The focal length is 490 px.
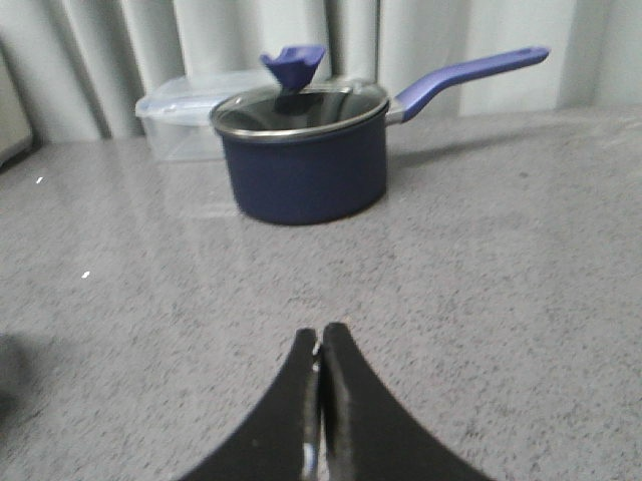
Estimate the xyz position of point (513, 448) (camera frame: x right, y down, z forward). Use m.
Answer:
(0.077, 0.087, 0.196)

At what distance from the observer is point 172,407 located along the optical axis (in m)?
0.243

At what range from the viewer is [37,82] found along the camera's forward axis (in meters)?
0.710

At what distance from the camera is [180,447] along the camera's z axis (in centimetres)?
21.9

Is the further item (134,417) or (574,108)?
(574,108)

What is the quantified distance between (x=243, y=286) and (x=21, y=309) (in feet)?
0.531

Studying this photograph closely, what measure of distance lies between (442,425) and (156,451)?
0.125 meters

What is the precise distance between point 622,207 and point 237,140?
1.026ft

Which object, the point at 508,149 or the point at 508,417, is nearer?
the point at 508,417

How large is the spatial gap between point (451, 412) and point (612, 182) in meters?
0.319

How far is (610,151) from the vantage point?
1.679 ft

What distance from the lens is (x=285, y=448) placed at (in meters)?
0.067

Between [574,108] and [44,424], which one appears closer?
[44,424]

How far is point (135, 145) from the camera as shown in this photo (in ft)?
2.593

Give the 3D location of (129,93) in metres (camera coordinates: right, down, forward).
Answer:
(-0.279, -0.201, 0.737)

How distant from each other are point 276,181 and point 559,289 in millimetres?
233

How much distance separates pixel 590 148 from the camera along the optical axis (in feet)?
1.739

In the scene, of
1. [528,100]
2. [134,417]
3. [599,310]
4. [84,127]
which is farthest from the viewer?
[84,127]

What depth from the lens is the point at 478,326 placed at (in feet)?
0.889

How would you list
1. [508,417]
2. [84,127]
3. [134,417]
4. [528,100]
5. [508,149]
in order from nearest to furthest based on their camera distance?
[508,417] → [134,417] → [508,149] → [528,100] → [84,127]

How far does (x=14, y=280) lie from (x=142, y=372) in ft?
0.677

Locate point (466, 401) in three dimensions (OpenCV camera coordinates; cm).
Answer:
(6.7, 7.7, 22.2)

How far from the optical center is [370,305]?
11.95 inches
